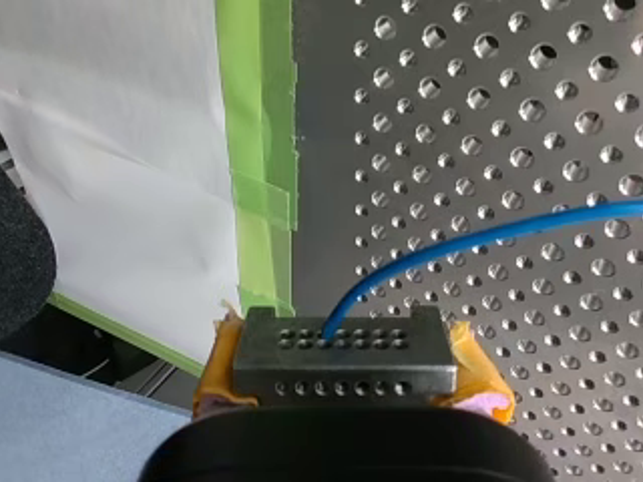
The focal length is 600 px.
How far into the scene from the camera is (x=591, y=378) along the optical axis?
28.1 centimetres

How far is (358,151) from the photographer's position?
0.276 meters

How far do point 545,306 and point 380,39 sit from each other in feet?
0.450

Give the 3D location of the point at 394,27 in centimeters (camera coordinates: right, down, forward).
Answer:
(2.8, -8.1, 23.2)

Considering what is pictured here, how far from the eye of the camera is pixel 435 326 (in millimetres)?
119

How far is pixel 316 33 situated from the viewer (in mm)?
252

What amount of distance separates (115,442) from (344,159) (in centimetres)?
39.5

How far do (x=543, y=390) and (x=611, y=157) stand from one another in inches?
5.29

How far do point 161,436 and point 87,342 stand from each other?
1.661ft

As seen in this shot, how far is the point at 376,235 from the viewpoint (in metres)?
0.303

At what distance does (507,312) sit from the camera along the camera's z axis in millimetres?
285

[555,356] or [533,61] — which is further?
[555,356]

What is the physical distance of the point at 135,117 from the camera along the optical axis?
35.9cm

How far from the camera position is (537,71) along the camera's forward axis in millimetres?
213

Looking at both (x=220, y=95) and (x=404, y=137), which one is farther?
(x=220, y=95)

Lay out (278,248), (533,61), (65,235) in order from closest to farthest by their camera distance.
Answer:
(533,61), (278,248), (65,235)

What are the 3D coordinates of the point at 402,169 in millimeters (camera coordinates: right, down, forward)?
(36, -32, 268)

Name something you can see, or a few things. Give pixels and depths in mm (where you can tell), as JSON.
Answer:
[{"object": "blue cable", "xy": [525, 227]}, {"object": "white sheet", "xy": [105, 151], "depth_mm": 404}]
